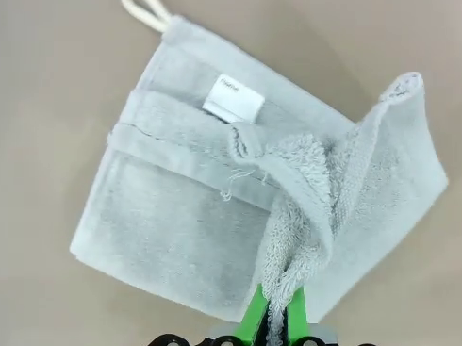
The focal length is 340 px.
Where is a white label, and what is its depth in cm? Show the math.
Position in the image: (233, 102)
Edge pixels: (211, 89), (256, 115)
Span in the image = sqrt((256 - 211)^2 + (115 - 89)^2) = 52 px
Actual span: about 3.2 cm
Depth = focal length * actual span / span in the image = 340 * 3.2 / 52 = 20.9 cm
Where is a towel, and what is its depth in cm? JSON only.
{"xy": [173, 211], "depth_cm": 21.8}
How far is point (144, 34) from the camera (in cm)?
17.4
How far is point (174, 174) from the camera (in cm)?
20.9
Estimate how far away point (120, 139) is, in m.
0.19
